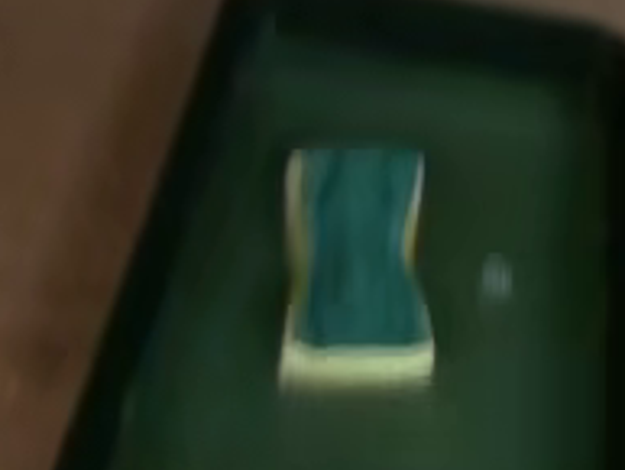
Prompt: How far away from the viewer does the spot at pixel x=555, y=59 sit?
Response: 18.5 inches

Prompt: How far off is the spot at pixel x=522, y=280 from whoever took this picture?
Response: 16.8 inches

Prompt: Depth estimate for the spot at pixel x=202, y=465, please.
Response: 15.1 inches

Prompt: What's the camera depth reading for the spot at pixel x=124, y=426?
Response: 15.4 inches

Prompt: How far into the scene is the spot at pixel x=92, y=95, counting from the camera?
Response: 18.6 inches

